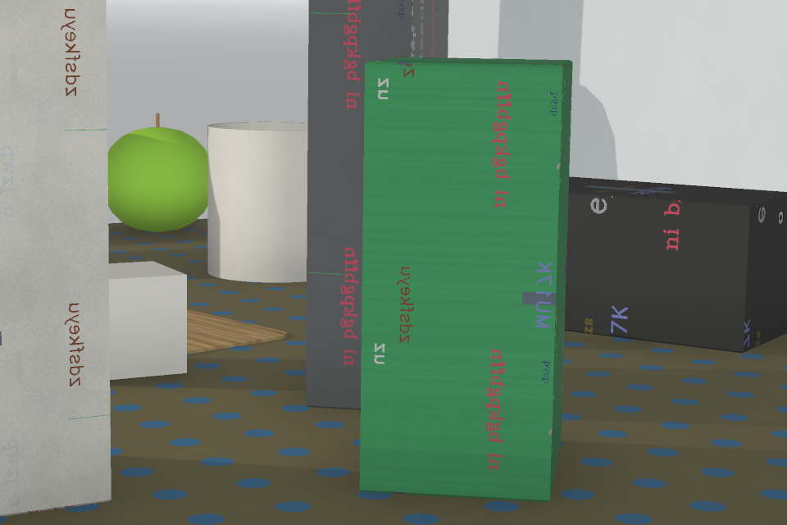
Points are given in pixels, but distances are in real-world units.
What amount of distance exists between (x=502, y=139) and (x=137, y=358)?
0.246 meters

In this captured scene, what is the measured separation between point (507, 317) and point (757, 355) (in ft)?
0.940

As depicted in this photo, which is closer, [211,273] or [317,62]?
[317,62]

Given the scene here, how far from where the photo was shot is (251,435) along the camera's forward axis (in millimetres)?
610

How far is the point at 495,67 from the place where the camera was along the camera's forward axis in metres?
0.512

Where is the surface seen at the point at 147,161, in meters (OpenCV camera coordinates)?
(-0.174, -0.071, 1.150)

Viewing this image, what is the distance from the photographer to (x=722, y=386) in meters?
0.705

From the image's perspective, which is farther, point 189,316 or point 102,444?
point 189,316

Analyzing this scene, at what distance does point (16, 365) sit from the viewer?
1.644 feet

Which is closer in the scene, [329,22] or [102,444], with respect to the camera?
[102,444]

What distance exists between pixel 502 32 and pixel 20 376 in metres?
0.724

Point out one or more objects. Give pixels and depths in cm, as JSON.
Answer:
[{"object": "mug", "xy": [257, 201], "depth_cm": 96.0}]

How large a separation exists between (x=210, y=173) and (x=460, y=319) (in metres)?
0.482

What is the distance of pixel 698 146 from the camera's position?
39.06 inches

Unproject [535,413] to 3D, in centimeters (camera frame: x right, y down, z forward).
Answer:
(4.6, 4.9, 52.6)

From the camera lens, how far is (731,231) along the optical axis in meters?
0.774

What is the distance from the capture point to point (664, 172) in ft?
3.353

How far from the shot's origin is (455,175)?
51.9 centimetres
